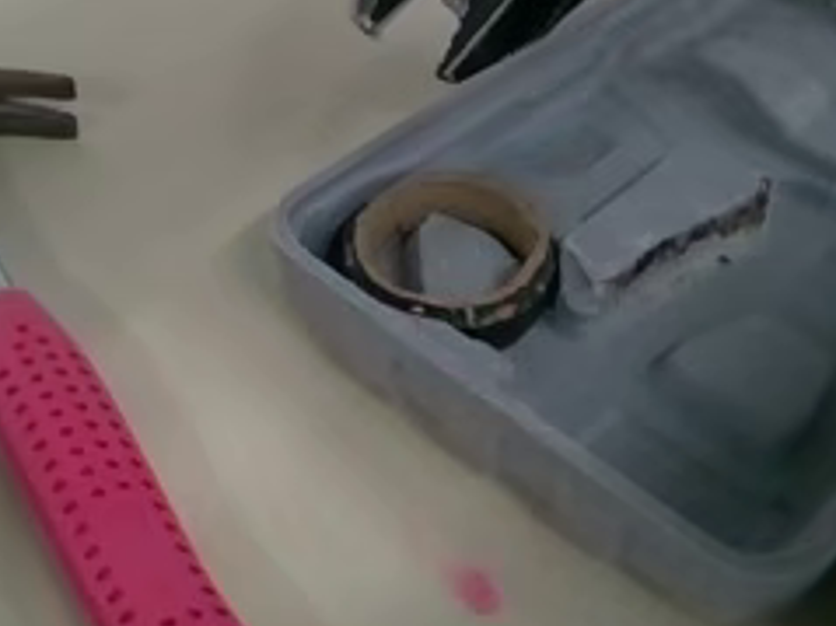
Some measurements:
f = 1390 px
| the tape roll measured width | 4.0 centimeters |
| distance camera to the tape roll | 27.1 centimeters |
